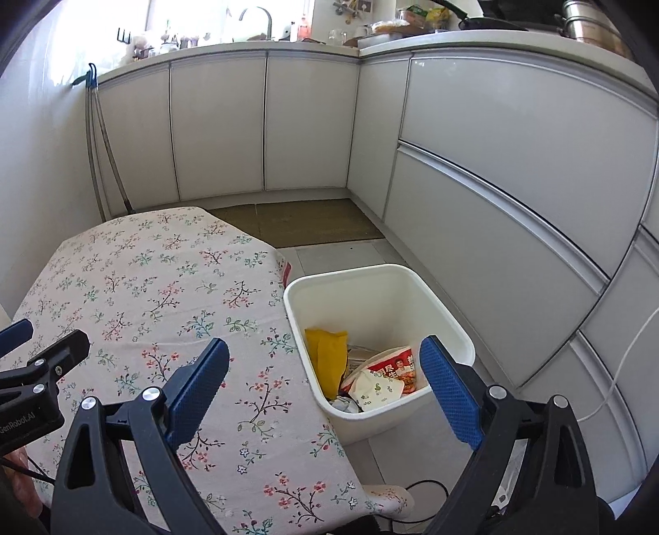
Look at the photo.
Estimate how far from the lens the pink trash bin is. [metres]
I don't see any pink trash bin in this image.
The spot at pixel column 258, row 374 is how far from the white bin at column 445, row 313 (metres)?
The distance is about 0.272 metres.
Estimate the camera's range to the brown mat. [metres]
Its depth is about 1.062 metres.
